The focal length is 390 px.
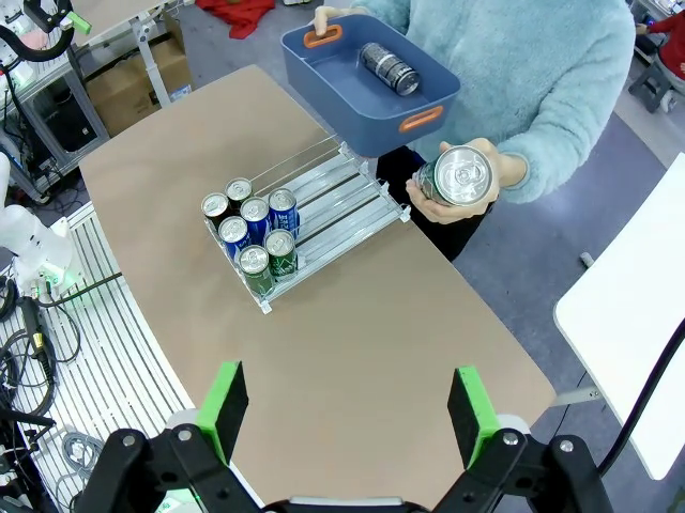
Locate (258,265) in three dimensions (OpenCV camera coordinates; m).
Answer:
(-0.137, 0.001, 0.631)

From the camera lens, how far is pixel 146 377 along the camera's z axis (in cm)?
80.1

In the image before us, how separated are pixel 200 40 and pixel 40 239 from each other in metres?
2.27

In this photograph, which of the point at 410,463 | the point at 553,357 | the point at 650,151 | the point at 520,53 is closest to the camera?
the point at 520,53

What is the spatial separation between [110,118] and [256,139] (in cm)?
145.3

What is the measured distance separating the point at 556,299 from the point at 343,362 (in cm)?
154.0

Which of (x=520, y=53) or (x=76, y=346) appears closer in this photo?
(x=520, y=53)

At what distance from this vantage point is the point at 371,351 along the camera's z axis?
28.63 inches

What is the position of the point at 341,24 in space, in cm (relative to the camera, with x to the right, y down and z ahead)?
(0.2, -44.9, 61.9)

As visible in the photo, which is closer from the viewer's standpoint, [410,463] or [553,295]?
[410,463]

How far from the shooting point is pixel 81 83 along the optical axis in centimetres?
156.6

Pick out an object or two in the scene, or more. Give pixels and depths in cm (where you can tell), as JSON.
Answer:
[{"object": "green can", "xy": [461, 175], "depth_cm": 43.4}, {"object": "blue bin", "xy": [354, 102]}, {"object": "dispenser", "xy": [332, 219], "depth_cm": 82.7}]

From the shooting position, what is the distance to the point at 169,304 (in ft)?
2.43

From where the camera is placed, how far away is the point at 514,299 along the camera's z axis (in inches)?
69.73

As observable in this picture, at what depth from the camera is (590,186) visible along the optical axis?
2.09 meters

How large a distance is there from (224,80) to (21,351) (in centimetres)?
97.1

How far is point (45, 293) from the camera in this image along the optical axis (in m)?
0.81

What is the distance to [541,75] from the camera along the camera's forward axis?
52.9 centimetres
